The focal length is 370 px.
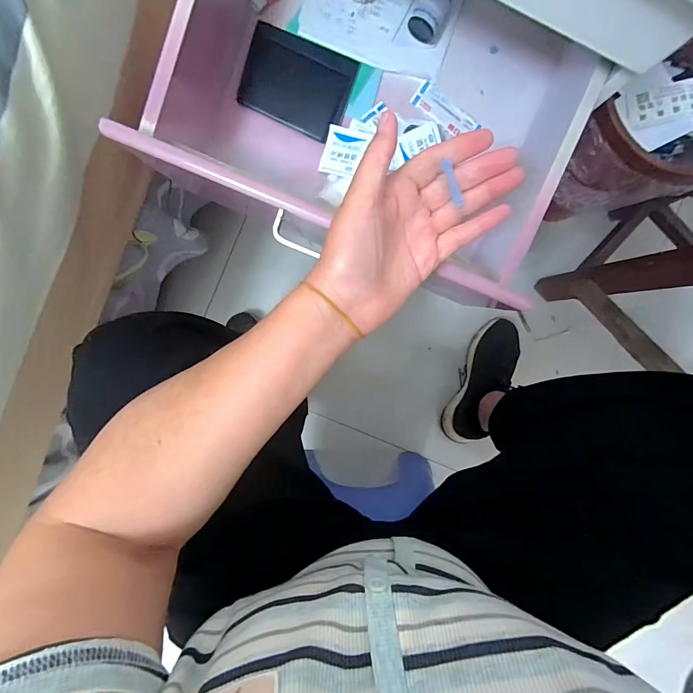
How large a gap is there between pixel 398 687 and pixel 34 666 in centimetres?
16.4

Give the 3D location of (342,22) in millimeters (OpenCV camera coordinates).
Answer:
(-4, -339, 382)

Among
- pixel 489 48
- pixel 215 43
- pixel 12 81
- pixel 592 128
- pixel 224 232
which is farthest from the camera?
pixel 224 232

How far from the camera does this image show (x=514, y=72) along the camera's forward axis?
0.395 m

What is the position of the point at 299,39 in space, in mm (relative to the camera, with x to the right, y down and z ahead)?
(-49, -324, 385)

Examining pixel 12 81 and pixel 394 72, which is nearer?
pixel 12 81

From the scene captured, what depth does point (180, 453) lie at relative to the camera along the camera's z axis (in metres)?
0.218

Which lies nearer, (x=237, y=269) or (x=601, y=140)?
(x=601, y=140)

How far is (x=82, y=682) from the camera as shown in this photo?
15.8 cm

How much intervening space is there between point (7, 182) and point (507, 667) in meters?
0.445

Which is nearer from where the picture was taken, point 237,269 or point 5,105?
point 5,105

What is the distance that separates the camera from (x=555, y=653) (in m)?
0.181

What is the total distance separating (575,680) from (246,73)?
0.540m

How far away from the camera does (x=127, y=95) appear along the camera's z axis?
1.083 ft

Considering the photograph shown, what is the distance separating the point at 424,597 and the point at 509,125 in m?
0.466

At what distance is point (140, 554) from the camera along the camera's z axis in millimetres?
216

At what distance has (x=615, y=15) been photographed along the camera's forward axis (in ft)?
0.842

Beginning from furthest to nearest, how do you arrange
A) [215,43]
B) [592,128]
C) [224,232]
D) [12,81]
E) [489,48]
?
[224,232]
[592,128]
[489,48]
[215,43]
[12,81]

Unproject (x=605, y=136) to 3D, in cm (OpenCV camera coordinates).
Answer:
(32.2, -26.1, 45.3)

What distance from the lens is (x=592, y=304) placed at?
1.960 feet

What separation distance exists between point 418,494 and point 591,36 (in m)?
0.572

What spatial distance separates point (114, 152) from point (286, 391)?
30.3cm

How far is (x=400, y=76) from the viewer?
1.294ft
